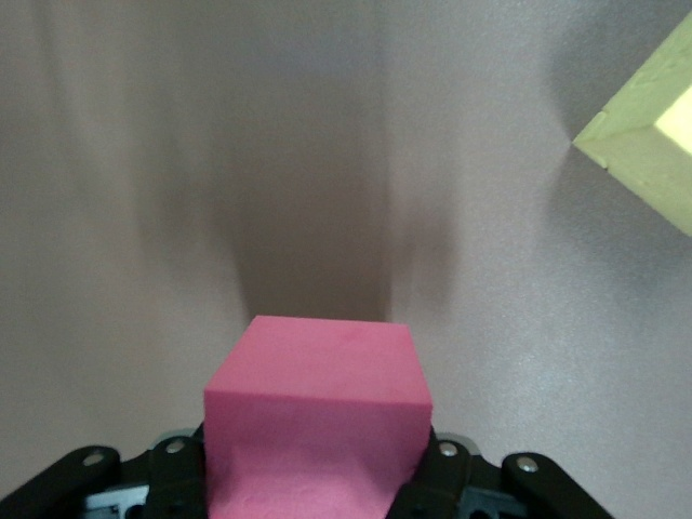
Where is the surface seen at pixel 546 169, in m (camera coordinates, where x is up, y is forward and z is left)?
(0.038, 0.169, -0.080)

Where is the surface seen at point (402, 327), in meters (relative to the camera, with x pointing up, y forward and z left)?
(-0.025, 0.165, -0.021)

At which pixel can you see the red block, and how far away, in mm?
[317,417], 111 mm

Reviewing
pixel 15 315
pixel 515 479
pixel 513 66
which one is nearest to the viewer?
pixel 515 479

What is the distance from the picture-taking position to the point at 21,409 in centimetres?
25.4

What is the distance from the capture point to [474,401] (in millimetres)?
195

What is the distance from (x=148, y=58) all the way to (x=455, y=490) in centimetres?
21.1

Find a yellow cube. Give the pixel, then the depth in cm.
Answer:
(647, 135), 11.3 cm

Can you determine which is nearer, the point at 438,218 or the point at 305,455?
the point at 305,455

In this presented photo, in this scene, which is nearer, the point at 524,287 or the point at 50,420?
the point at 524,287

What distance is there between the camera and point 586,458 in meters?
0.190

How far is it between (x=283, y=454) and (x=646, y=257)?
158mm

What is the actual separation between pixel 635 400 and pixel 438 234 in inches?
4.40

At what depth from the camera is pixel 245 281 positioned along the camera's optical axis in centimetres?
20.6

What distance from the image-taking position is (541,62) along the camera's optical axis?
0.529 feet

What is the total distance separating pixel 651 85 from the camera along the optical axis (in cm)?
13.0

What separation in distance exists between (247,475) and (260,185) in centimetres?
12.5

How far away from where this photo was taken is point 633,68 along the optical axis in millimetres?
156

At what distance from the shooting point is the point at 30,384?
0.815ft
